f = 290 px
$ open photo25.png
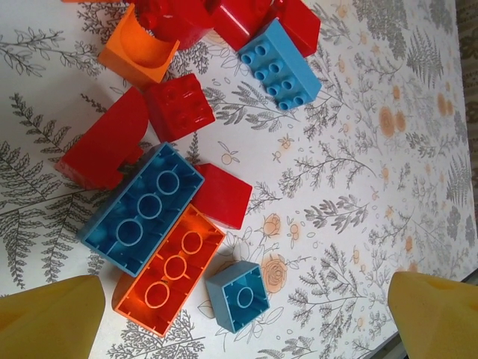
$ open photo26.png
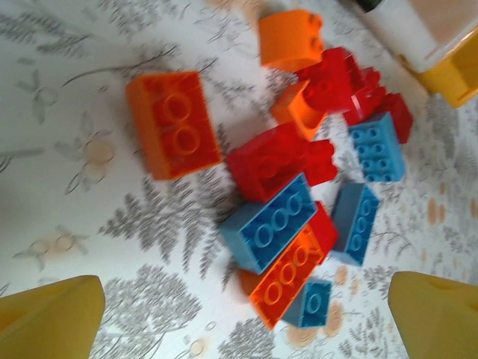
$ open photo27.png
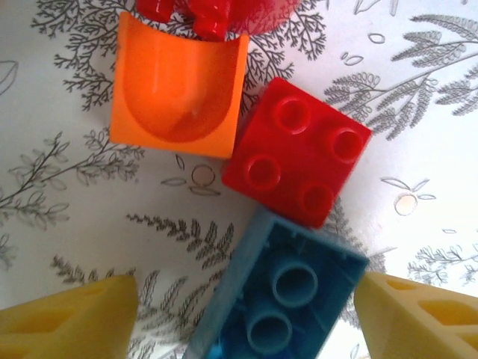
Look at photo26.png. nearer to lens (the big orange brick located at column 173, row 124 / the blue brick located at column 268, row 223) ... The big orange brick.
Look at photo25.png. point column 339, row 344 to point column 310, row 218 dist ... 5.0 inches.
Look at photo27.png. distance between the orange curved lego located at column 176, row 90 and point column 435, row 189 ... 3.8 inches.
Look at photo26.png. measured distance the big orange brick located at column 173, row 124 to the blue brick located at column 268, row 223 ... 3.2 inches.
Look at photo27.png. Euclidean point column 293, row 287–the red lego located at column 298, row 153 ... 1.5 inches.
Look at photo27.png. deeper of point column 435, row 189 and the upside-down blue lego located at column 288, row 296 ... Point column 435, row 189.
